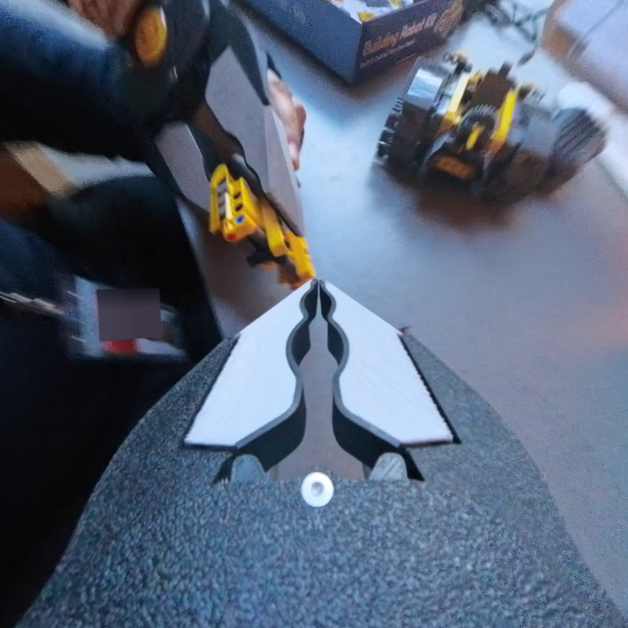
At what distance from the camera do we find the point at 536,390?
0.694ft

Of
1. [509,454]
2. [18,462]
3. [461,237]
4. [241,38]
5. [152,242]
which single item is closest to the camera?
[509,454]

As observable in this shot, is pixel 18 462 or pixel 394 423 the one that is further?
pixel 18 462

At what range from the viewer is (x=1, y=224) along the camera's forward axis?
0.748 feet

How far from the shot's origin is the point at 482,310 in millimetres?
236

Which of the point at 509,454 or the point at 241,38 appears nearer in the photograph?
the point at 509,454

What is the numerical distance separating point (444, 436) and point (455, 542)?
0.076 ft

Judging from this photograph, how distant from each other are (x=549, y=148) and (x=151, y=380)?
0.421 metres

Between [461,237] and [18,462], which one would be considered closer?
[18,462]

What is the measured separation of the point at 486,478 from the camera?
0.057m

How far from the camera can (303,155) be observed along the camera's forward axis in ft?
0.939

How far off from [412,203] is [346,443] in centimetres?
26.6

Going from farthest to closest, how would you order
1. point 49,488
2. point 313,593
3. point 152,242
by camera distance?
1. point 152,242
2. point 49,488
3. point 313,593

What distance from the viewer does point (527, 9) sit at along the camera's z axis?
1.454ft

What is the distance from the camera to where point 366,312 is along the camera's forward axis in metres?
0.109

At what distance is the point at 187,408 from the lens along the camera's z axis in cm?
7.2

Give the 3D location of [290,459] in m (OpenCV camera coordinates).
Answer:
(-0.015, 0.094, 0.180)

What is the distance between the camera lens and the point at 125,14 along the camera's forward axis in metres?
0.157

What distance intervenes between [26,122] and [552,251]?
0.511m

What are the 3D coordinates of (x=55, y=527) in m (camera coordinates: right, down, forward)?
(-0.194, 0.161, 0.214)

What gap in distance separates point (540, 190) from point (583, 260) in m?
0.093

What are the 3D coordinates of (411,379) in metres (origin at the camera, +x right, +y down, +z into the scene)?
(0.028, 0.019, 0.079)
